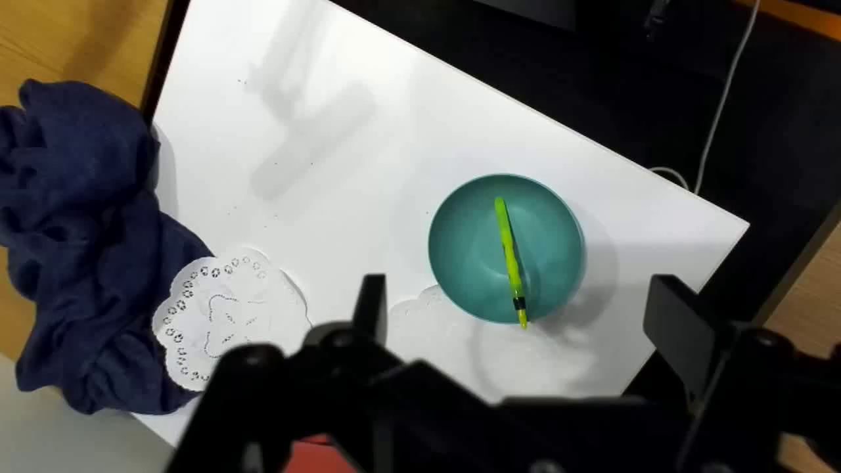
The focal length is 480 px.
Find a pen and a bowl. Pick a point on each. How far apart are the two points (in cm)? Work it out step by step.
Pen: pixel (508, 249), depth ~ 57.0 cm
Bowl: pixel (460, 249), depth ~ 60.6 cm
Difference in the image plane ~ 5.4 cm
Depth difference = 60.6 - 57.0 = 3.6 cm
Distance = sqrt(difference in the image plane**2 + depth difference**2) = sqrt(5.4**2 + 3.6**2) = 6.5 cm
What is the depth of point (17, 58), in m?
0.71
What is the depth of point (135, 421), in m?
0.81
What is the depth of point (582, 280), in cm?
58.0
